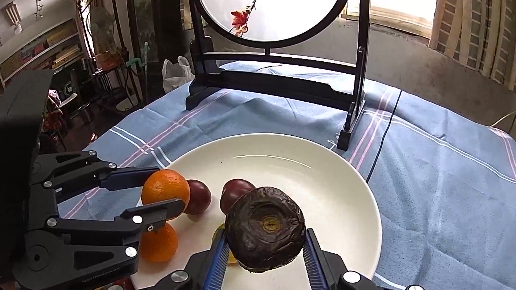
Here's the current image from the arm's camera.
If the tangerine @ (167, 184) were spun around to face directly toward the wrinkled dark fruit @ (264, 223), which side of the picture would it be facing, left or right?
right

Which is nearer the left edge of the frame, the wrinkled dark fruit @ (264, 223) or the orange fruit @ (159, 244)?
the orange fruit

